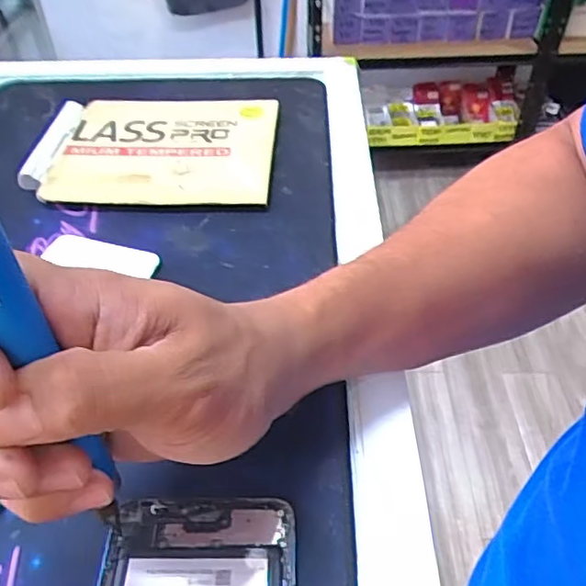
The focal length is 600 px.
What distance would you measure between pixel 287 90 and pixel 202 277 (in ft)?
0.764

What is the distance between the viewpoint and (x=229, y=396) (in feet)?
0.622

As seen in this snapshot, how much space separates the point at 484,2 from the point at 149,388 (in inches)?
80.11

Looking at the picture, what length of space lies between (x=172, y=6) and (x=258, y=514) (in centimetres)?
183.6

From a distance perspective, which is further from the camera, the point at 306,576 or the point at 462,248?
the point at 462,248

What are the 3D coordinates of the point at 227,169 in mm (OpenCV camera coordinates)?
(-46, -86, 417)

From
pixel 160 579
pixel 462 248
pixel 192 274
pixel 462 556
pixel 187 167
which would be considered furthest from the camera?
pixel 462 556

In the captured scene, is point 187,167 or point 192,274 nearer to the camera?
point 192,274

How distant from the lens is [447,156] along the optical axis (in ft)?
7.009

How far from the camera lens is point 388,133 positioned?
6.558 ft

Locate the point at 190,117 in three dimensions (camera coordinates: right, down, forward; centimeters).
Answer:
(-7.9, -13.6, 46.1)

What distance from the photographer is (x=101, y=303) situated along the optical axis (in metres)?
0.182

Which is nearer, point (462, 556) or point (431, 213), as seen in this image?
point (431, 213)

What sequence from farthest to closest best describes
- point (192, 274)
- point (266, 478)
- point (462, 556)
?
1. point (462, 556)
2. point (192, 274)
3. point (266, 478)

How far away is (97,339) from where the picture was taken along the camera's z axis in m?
0.181

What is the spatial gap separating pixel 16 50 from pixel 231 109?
1.489m

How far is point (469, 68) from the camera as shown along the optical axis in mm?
1955

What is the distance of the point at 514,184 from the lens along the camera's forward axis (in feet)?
1.030

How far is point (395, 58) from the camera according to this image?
1854 mm

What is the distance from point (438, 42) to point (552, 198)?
175.6cm

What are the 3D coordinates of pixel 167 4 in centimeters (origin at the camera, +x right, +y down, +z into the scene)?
(-37.2, -85.7, 176.7)

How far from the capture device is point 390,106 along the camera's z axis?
2078mm

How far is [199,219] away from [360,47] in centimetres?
163.8
